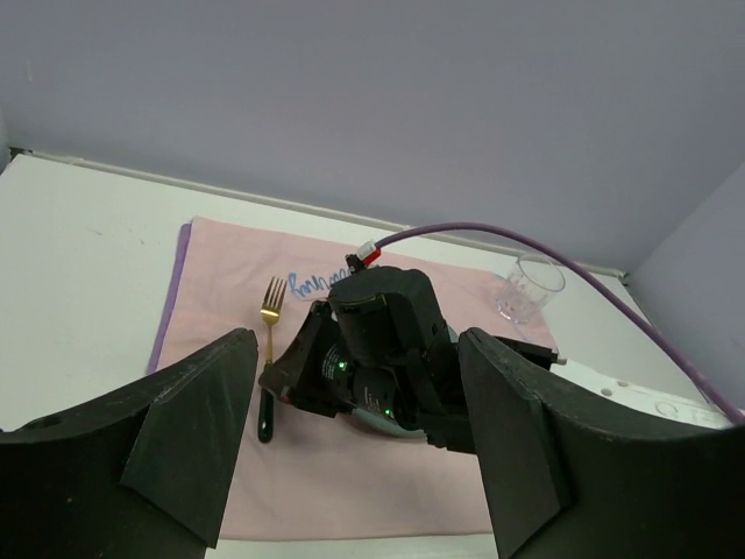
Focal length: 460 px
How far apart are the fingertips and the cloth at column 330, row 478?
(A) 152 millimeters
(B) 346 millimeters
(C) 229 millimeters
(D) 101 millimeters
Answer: (B)
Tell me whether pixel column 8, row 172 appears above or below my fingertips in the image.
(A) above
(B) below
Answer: (A)
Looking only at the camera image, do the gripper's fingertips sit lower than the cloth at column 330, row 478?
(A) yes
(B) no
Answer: (B)
